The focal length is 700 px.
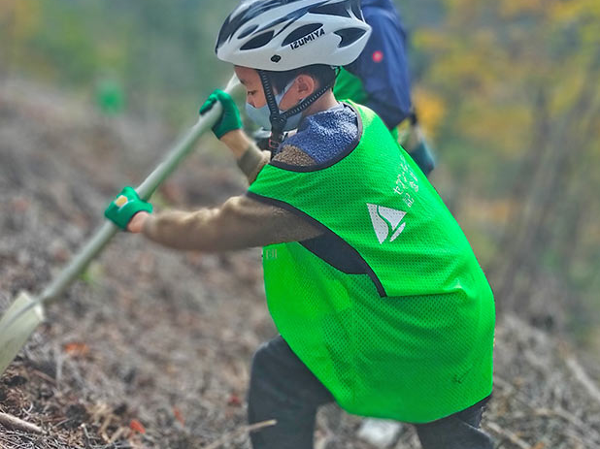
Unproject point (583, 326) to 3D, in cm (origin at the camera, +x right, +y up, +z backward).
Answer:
(420, -152, -1066)

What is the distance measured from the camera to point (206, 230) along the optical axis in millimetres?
2246

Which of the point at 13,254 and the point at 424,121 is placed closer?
the point at 13,254

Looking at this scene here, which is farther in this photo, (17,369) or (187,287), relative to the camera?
(187,287)

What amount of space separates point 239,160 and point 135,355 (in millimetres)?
2224

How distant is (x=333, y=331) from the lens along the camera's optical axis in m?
2.32

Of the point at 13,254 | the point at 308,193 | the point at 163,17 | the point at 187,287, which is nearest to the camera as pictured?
the point at 308,193

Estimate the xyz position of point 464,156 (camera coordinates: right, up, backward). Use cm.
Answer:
(552, 228, -2410)

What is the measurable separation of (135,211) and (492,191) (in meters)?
31.2

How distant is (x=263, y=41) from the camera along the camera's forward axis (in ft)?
7.28

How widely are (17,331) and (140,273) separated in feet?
10.7

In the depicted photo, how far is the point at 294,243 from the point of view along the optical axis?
234 centimetres

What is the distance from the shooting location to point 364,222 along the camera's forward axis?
2.18 meters

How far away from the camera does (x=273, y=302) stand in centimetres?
248

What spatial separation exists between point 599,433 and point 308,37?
281cm

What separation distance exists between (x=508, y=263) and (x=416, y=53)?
12.4 meters

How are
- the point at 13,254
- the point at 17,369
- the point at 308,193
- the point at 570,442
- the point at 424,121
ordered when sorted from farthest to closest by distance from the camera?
the point at 424,121 → the point at 13,254 → the point at 570,442 → the point at 17,369 → the point at 308,193

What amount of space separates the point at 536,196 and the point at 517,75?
103 inches

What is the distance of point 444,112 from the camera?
16.3m

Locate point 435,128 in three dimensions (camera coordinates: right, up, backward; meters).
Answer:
(3.20, 2.28, -16.94)

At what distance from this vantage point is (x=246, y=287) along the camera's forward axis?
6.95 m

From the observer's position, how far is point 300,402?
258 cm

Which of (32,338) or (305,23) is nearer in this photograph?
(305,23)
